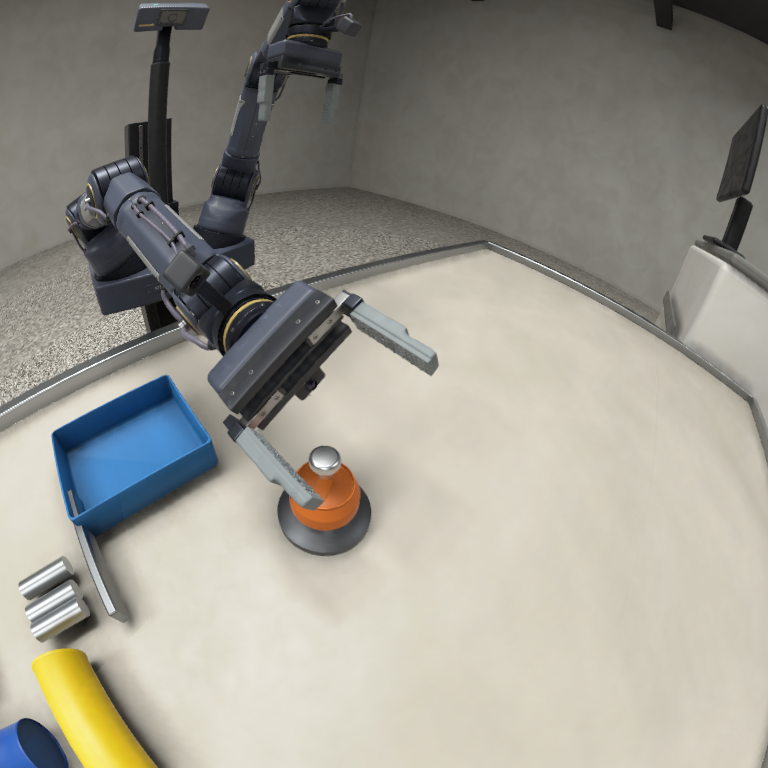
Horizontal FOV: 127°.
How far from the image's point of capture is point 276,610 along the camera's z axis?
0.857 feet

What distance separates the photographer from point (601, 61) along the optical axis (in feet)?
9.098

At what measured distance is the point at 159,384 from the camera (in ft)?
1.329

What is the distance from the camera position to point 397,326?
0.239 meters

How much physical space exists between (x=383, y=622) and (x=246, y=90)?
97.4cm

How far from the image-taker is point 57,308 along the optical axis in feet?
6.537

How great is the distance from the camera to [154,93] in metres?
0.505

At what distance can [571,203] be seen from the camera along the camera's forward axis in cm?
434.0

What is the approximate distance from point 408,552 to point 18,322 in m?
3.587

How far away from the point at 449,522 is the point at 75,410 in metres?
0.557

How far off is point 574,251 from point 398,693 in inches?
231.30

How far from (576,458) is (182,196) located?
640.9cm

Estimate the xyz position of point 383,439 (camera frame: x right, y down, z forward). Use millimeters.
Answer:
(-1, 72, 446)

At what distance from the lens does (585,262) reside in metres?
4.616

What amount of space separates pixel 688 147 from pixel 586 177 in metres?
1.768

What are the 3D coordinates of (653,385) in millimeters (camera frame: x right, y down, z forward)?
(661, 4, 673)

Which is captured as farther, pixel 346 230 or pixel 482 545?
pixel 346 230

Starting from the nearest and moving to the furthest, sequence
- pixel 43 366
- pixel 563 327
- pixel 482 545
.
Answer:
pixel 482 545
pixel 563 327
pixel 43 366

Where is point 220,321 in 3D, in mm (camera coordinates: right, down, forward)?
(-133, -51, 258)

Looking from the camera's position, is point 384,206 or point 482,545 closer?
point 482,545

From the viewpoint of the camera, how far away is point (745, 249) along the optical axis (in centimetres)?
266.4

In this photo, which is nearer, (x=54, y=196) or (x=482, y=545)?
(x=482, y=545)

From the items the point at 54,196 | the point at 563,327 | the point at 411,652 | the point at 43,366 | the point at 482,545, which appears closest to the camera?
the point at 411,652
